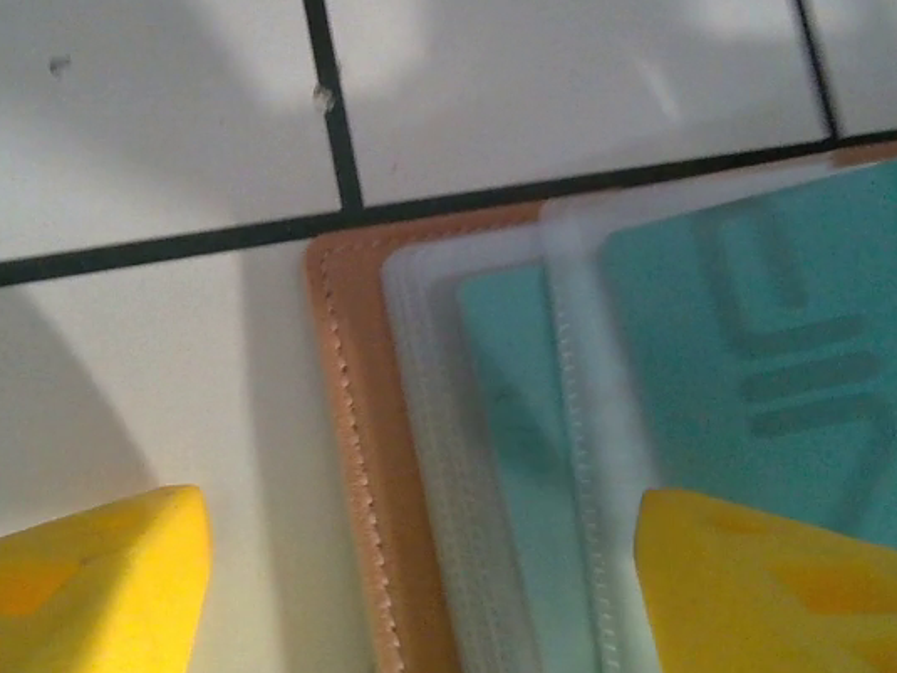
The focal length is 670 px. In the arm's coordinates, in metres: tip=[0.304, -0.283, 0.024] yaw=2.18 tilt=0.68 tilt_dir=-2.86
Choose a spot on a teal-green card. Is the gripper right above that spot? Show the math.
Teal-green card: pixel (783, 359)
Spot straight below the gripper: (406, 510)
Gap right in the image ≈ 0.058 m
Gap up in the image ≈ 0.023 m
Image right, in the arm's axes = (cos(yaw), sin(yaw)) = (cos(2.18), sin(2.18)) = (-0.572, 0.820)
Image up, in the arm's axes = (-sin(yaw), cos(yaw)) = (-0.820, -0.572)
Move = gap right × image right + gap up × image up = 0.058 × (-0.572, 0.820) + 0.023 × (-0.820, -0.572) = (-0.052, 0.034) m
Target = tip + move = (0.304, -0.283) + (-0.052, 0.034) = (0.252, -0.249) m
Distance to move = √((-0.052)² + 0.034²) = 0.062 m
Lined up (within 0.02 m)? 0.062 ≥ 0.02, so no
